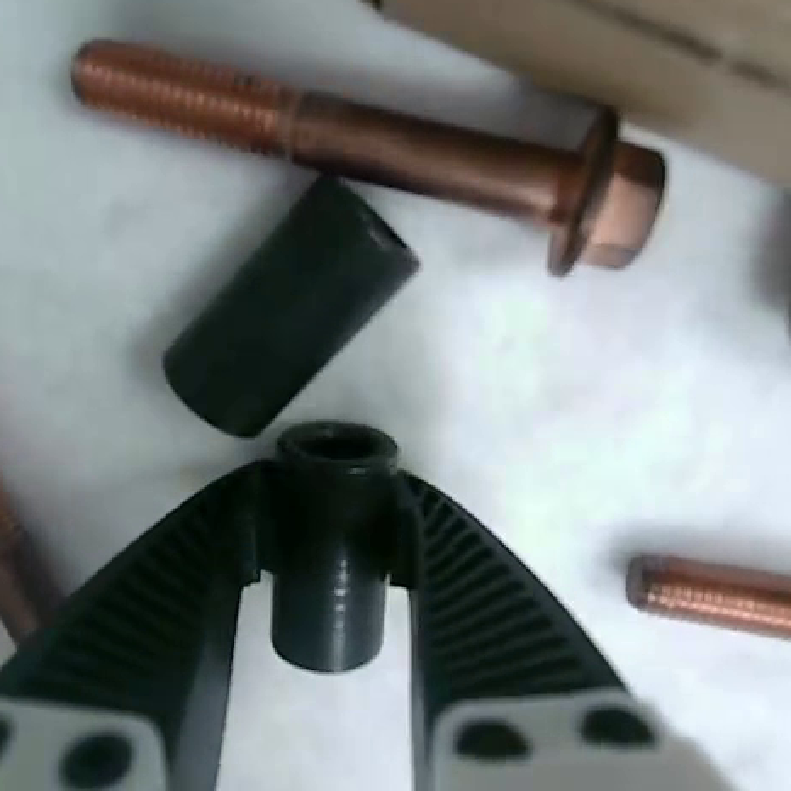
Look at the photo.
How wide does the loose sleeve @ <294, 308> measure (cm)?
1.7 cm
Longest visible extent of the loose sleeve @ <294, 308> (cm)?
3.6 cm
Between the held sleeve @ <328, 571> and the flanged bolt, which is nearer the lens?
The flanged bolt
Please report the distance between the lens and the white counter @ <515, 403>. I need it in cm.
11.0 cm
